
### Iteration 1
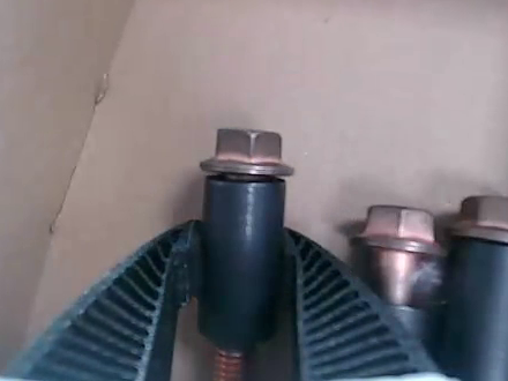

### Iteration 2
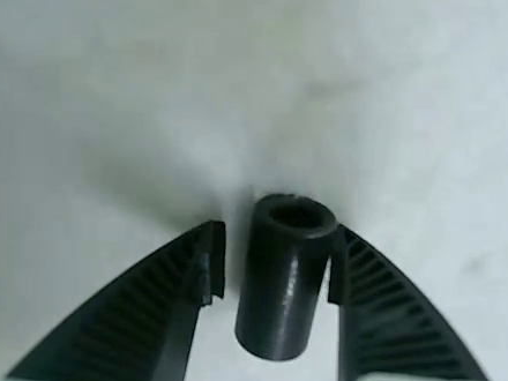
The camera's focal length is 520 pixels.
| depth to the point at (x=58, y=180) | 12.9cm |
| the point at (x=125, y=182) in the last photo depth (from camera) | 12.9cm |
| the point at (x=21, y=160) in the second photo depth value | 12.7cm |
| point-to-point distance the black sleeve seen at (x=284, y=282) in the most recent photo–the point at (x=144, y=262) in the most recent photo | 3.3cm |
